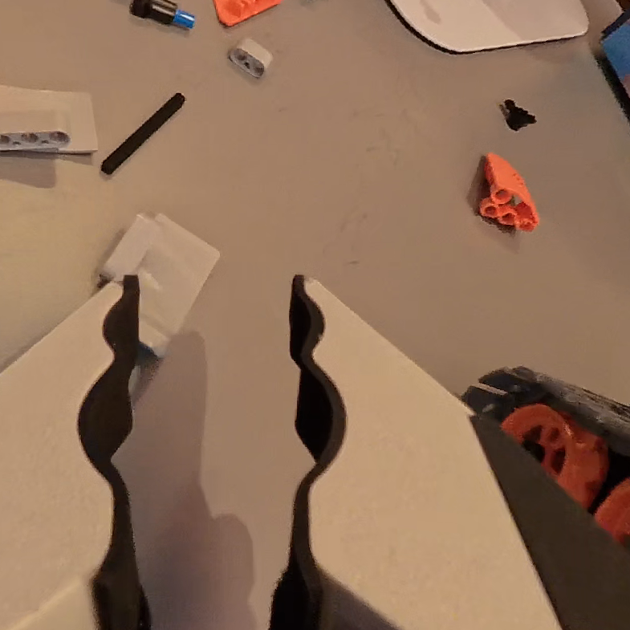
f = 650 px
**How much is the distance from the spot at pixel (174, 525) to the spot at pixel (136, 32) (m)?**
Approx. 0.177 m.

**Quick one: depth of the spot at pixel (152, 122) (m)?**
Approx. 0.215 m.

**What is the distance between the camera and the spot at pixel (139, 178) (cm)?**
Approx. 20.7 cm.

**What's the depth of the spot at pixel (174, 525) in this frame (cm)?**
Approx. 16.3 cm.

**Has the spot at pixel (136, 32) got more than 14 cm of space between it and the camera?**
Yes.

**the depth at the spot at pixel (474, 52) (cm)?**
Approx. 35.2 cm.

